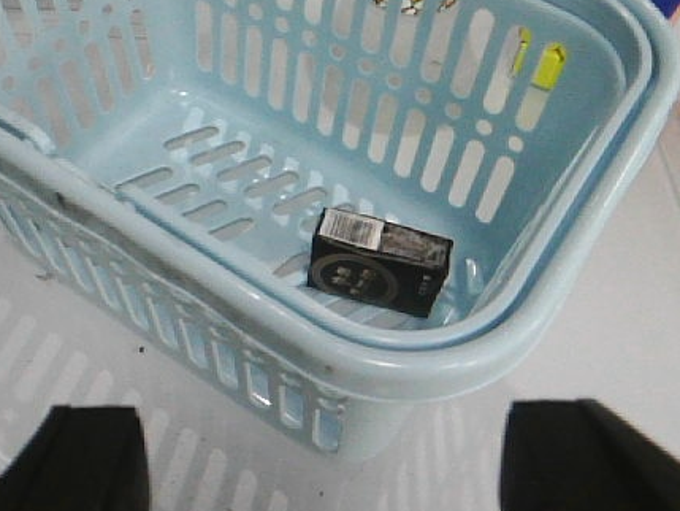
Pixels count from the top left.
How far back from the lens is the surface at <547, 232> in metres? Reply in plain English. 0.267 meters from the camera.
Could you work out the distance between the surface at <54, 273> and the surface at <660, 202> in metres? Reply in plain English. Estimated: 0.387 meters.
Give the depth of the surface at <10, 353> relative to the camera. [metres] Reply in plain English. It's 0.420 meters away.
Tell me whether the surface at <660, 202> is closer to the camera than the surface at <67, 435>. No
Estimate depth: the surface at <582, 137>. [metres] Reply in plain English. I'd say 0.366 meters.
Where along the depth axis is the surface at <54, 273>, counting from the camera in metres? Reply in plain English. It's 0.440 meters away.
Does the surface at <512, 70> sit beyond the 0.2 meters mark from the camera? Yes
